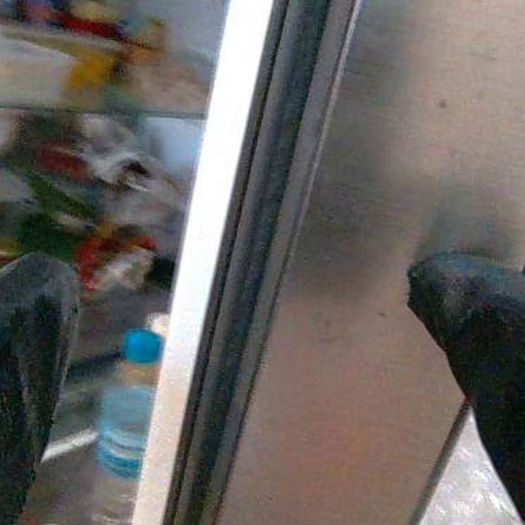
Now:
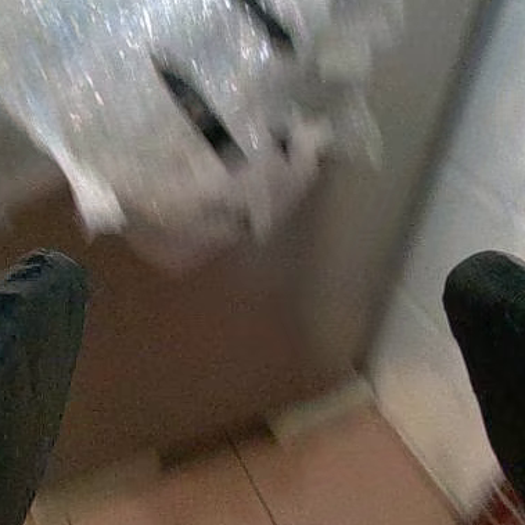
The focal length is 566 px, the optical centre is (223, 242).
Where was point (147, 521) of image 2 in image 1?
out of view
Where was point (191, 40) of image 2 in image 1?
hidden
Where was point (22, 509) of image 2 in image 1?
on the gripper
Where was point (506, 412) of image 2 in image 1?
on the gripper
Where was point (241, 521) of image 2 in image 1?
out of view
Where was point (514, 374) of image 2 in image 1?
on the gripper
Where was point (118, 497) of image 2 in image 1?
out of view
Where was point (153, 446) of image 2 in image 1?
out of view
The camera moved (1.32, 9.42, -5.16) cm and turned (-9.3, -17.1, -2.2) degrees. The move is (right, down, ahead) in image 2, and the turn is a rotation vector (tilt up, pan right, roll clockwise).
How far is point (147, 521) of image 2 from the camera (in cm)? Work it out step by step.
Match in image 1: out of view, so can't triangulate
Estimated depth ≈ 84.5 cm
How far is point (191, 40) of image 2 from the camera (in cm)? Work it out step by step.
Match in image 1: hidden, so can't triangulate
Estimated depth ≈ 36.2 cm
